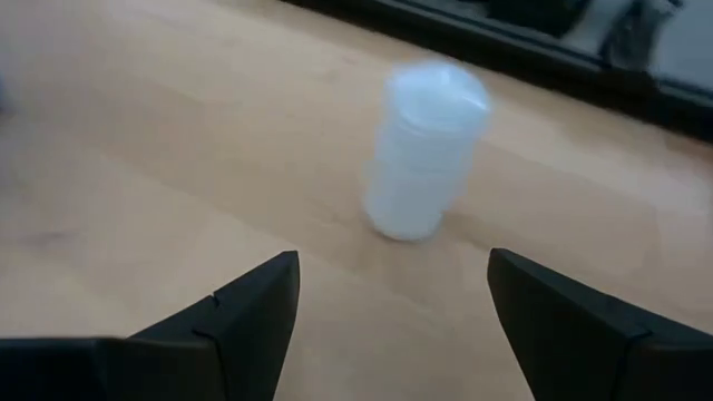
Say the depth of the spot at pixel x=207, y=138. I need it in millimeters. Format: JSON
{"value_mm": 175}
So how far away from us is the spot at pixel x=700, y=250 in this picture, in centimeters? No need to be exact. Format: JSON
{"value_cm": 16}
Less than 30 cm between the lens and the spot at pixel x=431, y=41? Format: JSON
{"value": true}
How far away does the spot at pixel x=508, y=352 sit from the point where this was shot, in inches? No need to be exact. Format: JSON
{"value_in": 5}
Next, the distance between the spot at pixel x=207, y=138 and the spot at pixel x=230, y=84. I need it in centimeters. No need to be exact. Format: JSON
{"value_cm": 4}
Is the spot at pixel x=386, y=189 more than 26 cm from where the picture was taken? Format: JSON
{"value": false}
